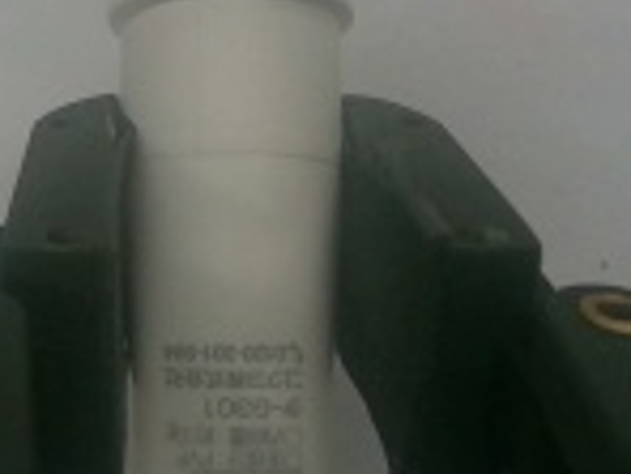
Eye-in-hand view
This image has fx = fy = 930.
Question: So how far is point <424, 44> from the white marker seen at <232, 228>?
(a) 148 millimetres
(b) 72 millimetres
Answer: (b) 72 millimetres

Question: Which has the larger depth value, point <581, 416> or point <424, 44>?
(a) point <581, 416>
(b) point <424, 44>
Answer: (b) point <424, 44>

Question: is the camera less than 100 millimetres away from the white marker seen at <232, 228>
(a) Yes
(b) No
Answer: (a) Yes

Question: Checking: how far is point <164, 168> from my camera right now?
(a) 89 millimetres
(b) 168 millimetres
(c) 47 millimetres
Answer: (a) 89 millimetres

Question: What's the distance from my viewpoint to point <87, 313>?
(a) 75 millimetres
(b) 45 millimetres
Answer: (a) 75 millimetres

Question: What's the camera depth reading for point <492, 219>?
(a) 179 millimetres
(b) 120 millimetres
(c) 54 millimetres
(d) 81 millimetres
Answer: (d) 81 millimetres

